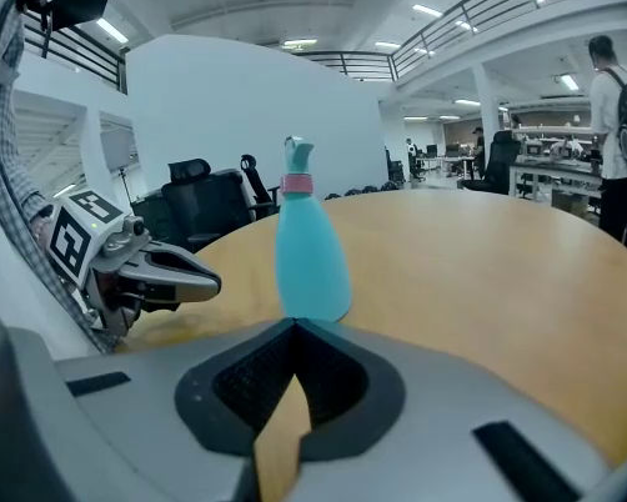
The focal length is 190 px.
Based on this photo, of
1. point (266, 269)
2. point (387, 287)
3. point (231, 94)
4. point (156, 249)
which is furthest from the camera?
point (231, 94)

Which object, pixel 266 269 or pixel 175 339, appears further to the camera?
pixel 266 269

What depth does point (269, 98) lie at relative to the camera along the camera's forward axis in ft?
6.749

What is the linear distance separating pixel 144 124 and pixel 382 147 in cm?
378.5

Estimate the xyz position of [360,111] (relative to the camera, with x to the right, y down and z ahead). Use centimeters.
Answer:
(79.7, -217.9, 249.2)

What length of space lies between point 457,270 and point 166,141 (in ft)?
10.418

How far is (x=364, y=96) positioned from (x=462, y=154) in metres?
4.213

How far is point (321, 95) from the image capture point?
2238 mm

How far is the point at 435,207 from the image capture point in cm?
47.6

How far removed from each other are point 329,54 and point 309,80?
7.334 feet

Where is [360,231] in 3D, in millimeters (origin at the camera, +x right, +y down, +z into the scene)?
(106, -42, 418)

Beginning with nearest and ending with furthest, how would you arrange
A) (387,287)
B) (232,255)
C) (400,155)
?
(387,287) → (232,255) → (400,155)

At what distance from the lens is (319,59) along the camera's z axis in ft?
9.839

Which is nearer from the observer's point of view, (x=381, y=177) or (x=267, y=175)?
(x=267, y=175)

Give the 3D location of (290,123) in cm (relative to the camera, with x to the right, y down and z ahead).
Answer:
(-29.9, -180.2, 227.4)

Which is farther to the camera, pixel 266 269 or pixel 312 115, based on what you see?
pixel 312 115

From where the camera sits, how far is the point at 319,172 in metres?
2.655

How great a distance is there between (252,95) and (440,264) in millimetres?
2936

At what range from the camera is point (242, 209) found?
6.474 feet

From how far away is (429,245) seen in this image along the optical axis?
1.006 feet

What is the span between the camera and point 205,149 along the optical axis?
2088mm

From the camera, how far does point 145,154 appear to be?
186.3 cm

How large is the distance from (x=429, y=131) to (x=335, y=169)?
4986 millimetres
